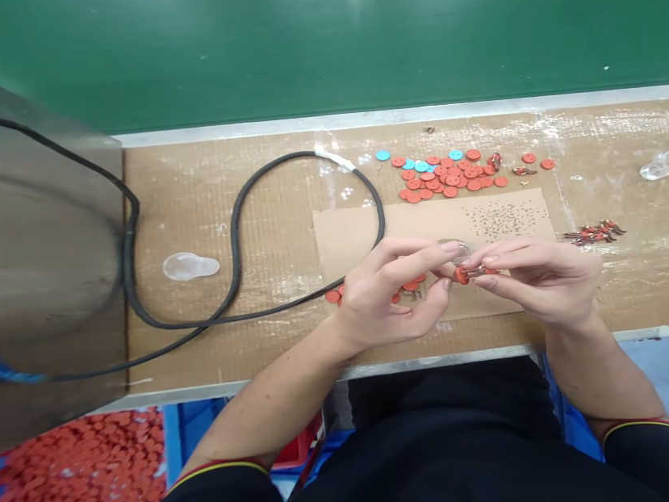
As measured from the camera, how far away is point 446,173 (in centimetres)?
28.8

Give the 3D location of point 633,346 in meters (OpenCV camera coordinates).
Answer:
(0.613, 0.271, 0.372)

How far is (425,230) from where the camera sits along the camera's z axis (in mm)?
287

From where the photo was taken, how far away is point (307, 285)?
32.2 cm

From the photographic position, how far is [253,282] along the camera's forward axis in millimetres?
343

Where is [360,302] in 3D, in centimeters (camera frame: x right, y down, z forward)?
(1.7, 4.2, 15.7)

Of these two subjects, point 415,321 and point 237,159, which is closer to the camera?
point 415,321

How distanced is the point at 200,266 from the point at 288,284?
0.091 metres

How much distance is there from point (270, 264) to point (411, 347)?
212 mm

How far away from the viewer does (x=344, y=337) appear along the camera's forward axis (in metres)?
0.202

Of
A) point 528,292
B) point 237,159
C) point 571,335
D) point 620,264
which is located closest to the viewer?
point 528,292

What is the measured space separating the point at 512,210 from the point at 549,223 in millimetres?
50

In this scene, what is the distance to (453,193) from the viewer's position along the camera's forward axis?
0.931 ft

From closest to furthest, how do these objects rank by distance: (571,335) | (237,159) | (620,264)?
(571,335) < (620,264) < (237,159)

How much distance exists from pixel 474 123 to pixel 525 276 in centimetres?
27.6

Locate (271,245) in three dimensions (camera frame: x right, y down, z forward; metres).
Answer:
(-0.070, -0.008, 0.342)

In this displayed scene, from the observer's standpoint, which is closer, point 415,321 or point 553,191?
point 415,321

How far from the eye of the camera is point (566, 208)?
247 mm

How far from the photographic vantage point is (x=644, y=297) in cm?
21.1

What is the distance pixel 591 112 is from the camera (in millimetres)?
253

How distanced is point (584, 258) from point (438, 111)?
0.313 meters

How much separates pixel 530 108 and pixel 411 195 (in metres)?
0.229
